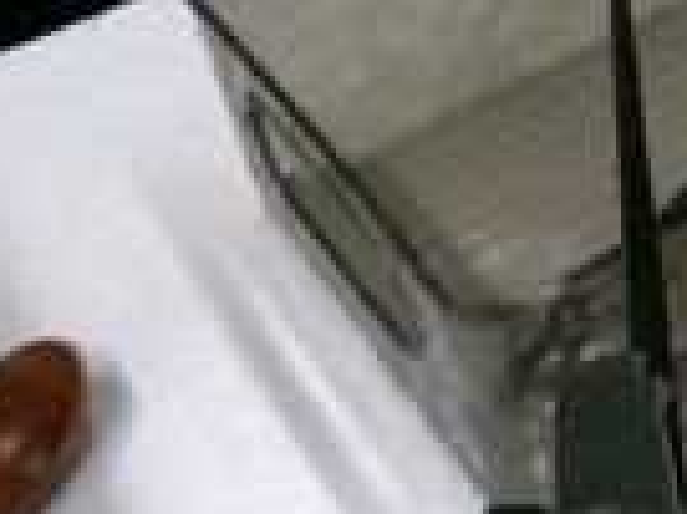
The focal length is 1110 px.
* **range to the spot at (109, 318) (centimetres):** 34
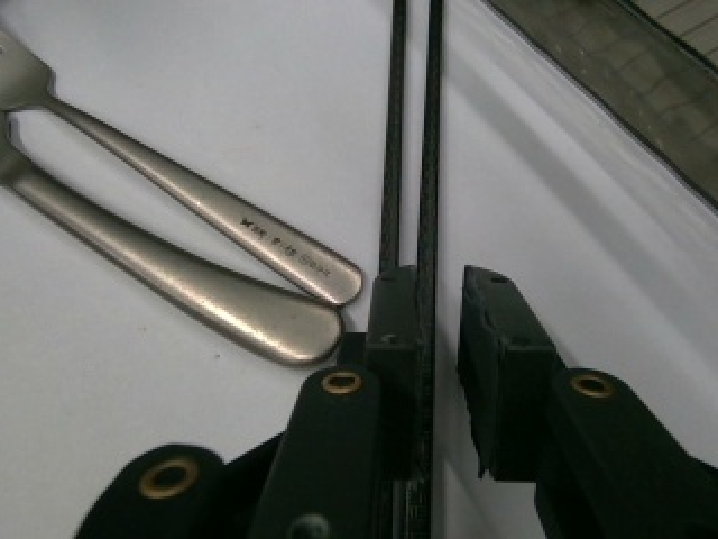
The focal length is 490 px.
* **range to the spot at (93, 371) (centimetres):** 13
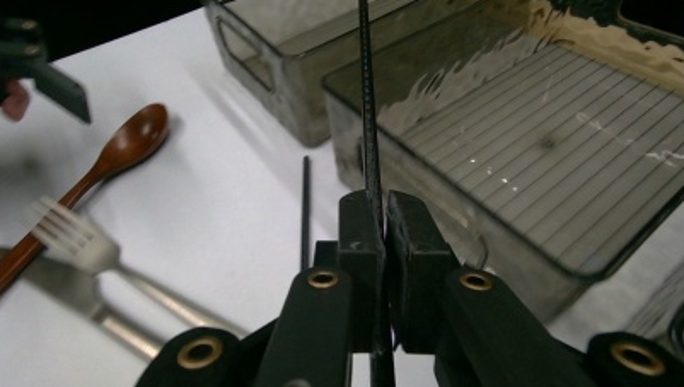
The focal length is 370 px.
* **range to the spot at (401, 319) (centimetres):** 8
